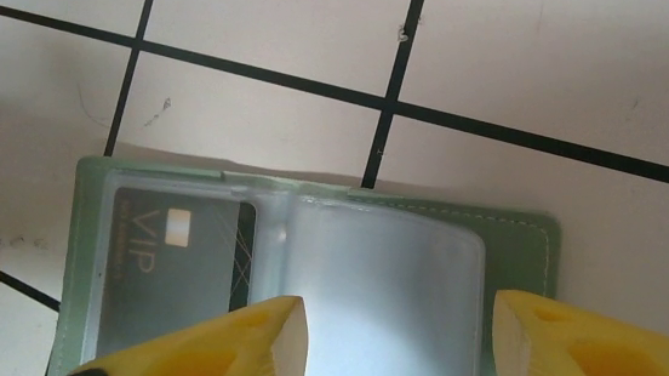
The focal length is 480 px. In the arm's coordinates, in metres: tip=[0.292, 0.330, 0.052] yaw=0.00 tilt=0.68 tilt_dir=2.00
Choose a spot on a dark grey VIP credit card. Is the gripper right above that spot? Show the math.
Dark grey VIP credit card: at (182, 246)
Spot straight below the gripper: (442, 288)
Gap right in the picture ~ -0.080 m
Gap up in the picture ~ 0.011 m
Picture right, in the arm's axes = (cos(yaw), sin(yaw)) = (cos(0.00), sin(0.00)) = (1.000, 0.000)
Picture up, in the arm's axes = (-sin(yaw), cos(yaw)) = (0.000, 1.000)
Move = gap right * picture right + gap up * picture up = -0.080 * (1.000, 0.000) + 0.011 * (0.000, 1.000) = (-0.080, 0.011) m
Target = tip + move = (0.292, 0.330) + (-0.080, 0.011) = (0.212, 0.341) m
Distance to move = sqrt((-0.080)**2 + 0.011**2) = 0.081 m
Lined up (within 0.02 m)? 0.081 >= 0.02, so no
